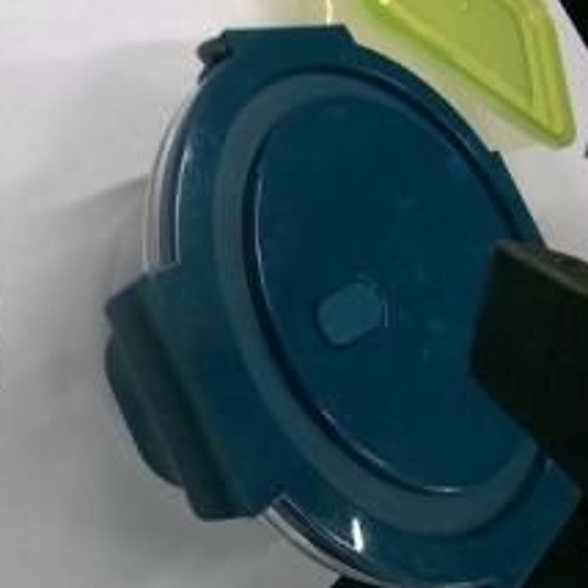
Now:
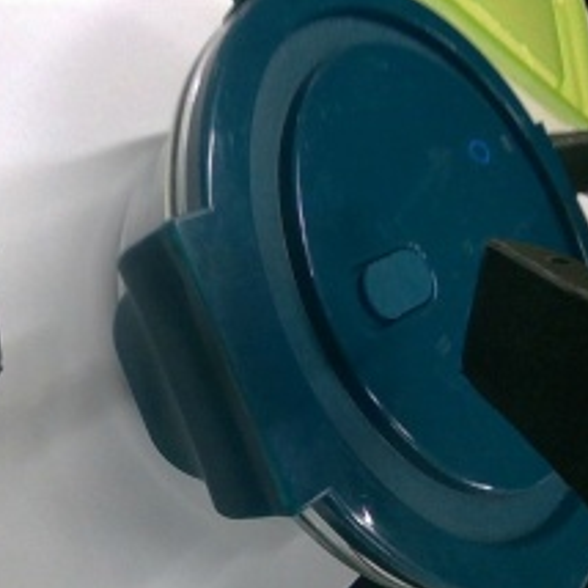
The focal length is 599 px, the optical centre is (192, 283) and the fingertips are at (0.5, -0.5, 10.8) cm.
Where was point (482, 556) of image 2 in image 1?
[432, 548]
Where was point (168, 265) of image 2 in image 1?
[145, 312]
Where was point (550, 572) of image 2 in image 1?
[496, 560]
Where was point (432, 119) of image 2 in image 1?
[387, 160]
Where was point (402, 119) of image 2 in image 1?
[357, 163]
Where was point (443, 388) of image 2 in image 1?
[392, 404]
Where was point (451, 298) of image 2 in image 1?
[402, 322]
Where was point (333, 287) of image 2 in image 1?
[289, 321]
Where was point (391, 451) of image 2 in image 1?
[345, 460]
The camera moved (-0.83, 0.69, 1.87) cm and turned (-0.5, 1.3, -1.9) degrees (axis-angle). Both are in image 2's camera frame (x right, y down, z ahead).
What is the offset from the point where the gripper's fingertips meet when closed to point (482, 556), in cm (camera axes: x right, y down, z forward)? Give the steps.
Match in image 1: (432, 548)
Lens distortion: small
Corrected for the turn = (432, 548) rotated by (0.5, -1.3, 1.9) degrees = (407, 547)
Shift in x = 407 - 482 = -75 px
Pixels from centre = 407 - 192 = 215 px
Depth = (focal length × move right - pixels from centre × move ahead) / shift = (599 × (-0.83) - 215 × 1.87) / (-75) = (-497.17 - 402.05) / (-75) = -899.22 / (-75) = 12.0 cm
Right of the camera = (x - centre x) × depth / focal length = (482 - 192) × 12.0 / 599 = 5.8 cm
Down from the camera = (y - centre y) × depth / focal length = (556 - 283) × 12.0 / 599 = 5.5 cm
Offset = (right, down, depth) - fingertips = (5.8, 5.5, 12.0) - (0.5, -0.5, 10.8) = (5.3, 6.0, 1.2) cm
Between the fingers? no
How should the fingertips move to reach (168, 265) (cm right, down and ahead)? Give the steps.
Match in image 1: (145, 312)
Lens distortion: small
Corrected for the turn = (145, 312) rotated by (0.5, -1.3, 1.9) degrees = (130, 305)
Shift in y = 305 - 265 = 40 px
Pixels from centre = 305 - 283 = 22 px
Depth = (focal length × move down - pixels from centre × move ahead) / shift = (599 × 0.69 - 22 × 1.87) / 40 = (413.31 - 41.14) / 40 = 372.17 / 40 = 9.3 cm
Right of the camera = (x - centre x) × depth / focal length = (168 - 192) × 9.3 / 599 = -0.4 cm
Down from the camera = (y - centre y) × depth / focal length = (265 - 283) × 9.3 / 599 = -0.3 cm
Offset = (right, down, depth) - fingertips = (-0.4, -0.3, 9.3) - (0.5, -0.5, 10.8) = (-0.9, 0.2, -1.5) cm
Between the fingers? yes
